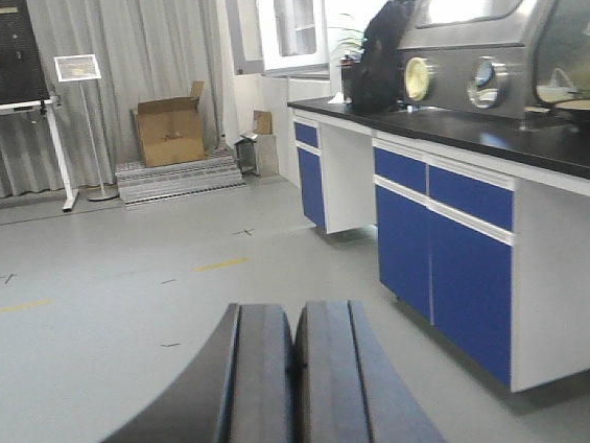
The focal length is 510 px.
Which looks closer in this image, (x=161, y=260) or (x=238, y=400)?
(x=238, y=400)

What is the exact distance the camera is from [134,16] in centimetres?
439.7

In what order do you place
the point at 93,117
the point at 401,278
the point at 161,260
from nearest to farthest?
the point at 401,278
the point at 161,260
the point at 93,117

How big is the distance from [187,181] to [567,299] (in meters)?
3.211

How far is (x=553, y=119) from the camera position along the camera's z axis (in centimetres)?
138.7

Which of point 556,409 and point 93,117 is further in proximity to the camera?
point 93,117

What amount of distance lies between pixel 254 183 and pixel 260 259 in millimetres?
1695

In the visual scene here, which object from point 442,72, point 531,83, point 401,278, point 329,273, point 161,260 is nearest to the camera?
point 531,83

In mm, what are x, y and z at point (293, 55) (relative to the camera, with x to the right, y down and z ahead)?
(-6, -937, 2897)

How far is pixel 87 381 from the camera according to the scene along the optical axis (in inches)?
71.17

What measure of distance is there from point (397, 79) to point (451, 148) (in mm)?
673

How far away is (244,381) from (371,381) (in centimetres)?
2.2

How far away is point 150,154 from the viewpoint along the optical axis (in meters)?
4.206

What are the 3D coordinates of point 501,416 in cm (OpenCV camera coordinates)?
(57.3, 53.9, 145.9)

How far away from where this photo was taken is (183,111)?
421.1 cm

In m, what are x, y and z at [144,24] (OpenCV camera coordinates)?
(-1.302, -1.708, 4.447)

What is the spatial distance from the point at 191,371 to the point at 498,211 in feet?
4.459

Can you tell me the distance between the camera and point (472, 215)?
4.747 ft

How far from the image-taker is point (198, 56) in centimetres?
465.1

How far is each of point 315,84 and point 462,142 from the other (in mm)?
1973

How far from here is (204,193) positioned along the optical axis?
4149 millimetres

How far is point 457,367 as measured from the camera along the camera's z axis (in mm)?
1684
